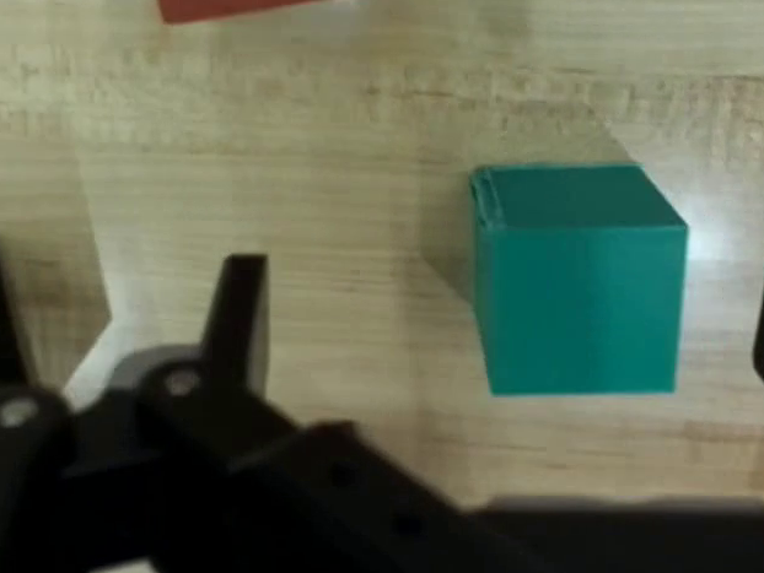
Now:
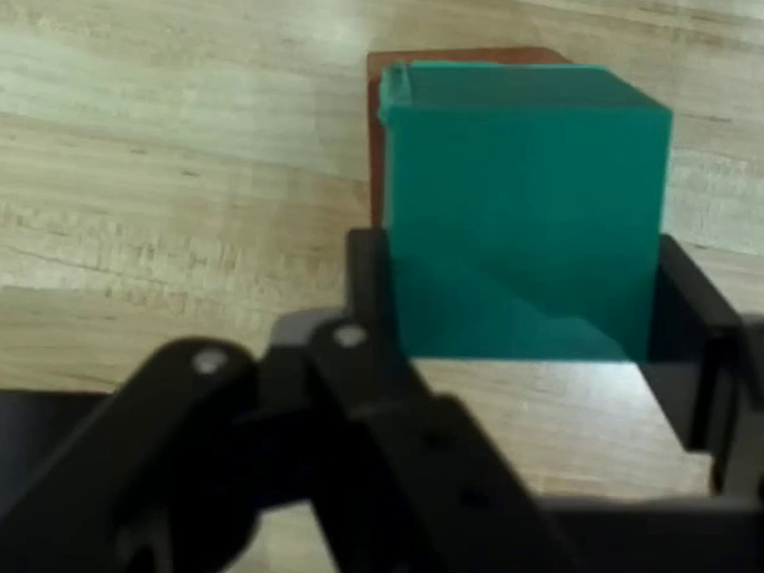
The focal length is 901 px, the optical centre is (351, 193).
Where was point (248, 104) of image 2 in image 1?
out of view
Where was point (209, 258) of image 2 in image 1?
[41, 66]
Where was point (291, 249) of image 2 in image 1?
[124, 43]
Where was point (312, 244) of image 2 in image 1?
[145, 34]
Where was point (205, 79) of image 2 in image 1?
out of view
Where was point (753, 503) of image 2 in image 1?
on the gripper
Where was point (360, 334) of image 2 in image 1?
on the gripper
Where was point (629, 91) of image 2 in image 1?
moved
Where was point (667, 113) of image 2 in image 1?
moved
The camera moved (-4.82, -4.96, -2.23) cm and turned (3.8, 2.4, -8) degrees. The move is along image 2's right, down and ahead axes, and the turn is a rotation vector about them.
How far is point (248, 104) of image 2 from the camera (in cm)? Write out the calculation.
Same point in image 1: out of view, so can't triangulate
Depth by eye ≈ 25.3 cm
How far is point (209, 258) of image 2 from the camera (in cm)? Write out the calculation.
Same point in image 1: (41, 66)
Lens distortion: small
Without the rotation = (41, 66) rotated by (-3.8, -2.4, 8) degrees = (18, 80)
Disparity in x = 18 - 209 = -191 px
Pixels from centre = 18 - 351 = -333 px
Depth = (focal length * move right - pixels from centre * move ahead) / disparity = (901 * (-4.82) - (-333) * (-2.23)) / (-191) = (-4342.82 - 742.59) / (-191) = -5085.41 / (-191) = 26.6 cm
